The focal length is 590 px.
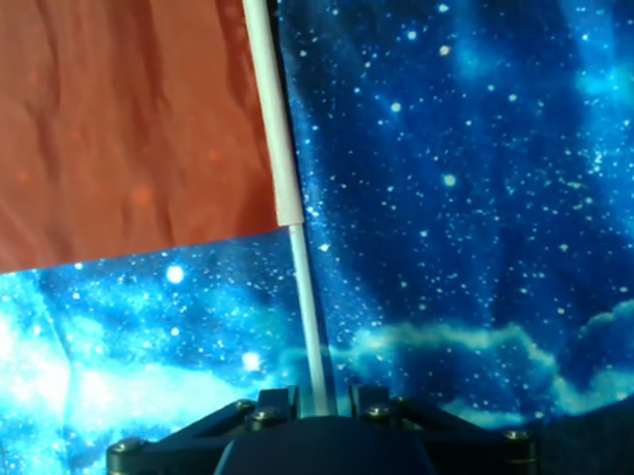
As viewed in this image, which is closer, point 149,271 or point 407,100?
point 407,100

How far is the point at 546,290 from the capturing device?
24.5 centimetres

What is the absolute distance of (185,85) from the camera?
26.5 cm

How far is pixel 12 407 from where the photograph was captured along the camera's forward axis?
0.963 feet

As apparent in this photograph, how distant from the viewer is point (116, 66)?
0.27 metres

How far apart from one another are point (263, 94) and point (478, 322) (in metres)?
0.13

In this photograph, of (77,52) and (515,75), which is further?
(77,52)

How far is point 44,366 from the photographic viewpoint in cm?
28.9

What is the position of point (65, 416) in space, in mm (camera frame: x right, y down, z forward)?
(-119, 85, 289)

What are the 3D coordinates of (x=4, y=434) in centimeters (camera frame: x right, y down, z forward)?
(-15.1, 9.6, 29.5)

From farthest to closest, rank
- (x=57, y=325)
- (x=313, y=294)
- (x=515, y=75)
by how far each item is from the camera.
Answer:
(x=57, y=325), (x=313, y=294), (x=515, y=75)

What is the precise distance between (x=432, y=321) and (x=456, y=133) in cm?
8.0

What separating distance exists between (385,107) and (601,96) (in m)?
0.09

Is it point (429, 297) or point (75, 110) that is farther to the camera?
point (75, 110)

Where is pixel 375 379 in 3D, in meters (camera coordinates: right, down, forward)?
(0.026, 0.062, 0.260)

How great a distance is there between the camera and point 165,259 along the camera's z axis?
274 mm

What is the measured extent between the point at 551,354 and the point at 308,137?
137mm

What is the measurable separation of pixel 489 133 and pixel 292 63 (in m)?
0.09

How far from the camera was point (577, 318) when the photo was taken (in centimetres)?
24.3

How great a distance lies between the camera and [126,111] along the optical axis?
271 mm

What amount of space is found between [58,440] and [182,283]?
100 mm

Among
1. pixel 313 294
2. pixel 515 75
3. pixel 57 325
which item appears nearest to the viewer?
pixel 515 75

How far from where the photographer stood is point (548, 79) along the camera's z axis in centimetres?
23.7
